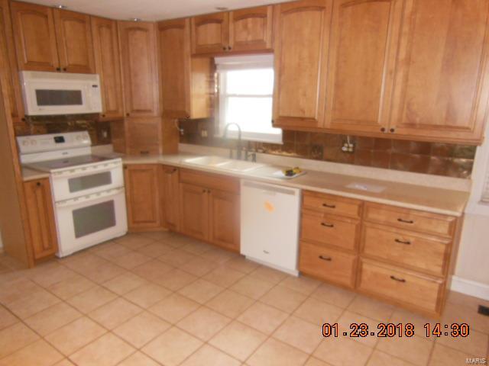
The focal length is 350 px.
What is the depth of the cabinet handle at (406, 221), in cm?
251.7
